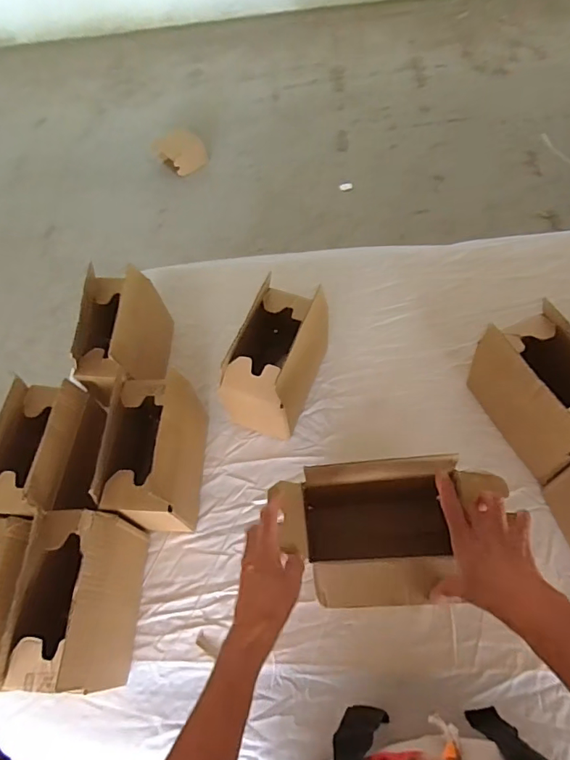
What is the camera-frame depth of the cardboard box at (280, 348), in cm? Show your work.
Edge pixels: (319, 286), (261, 434)
Real size across the line of sight ≈ 23.2 cm
Apparent size = sqrt((319 - 261)^2 + (434 - 286)^2) = 159 px
Focal length ≈ 480 px
Distance = focal length * real size / apparent size = 480 * 23.2 / 159 = 70.0 cm
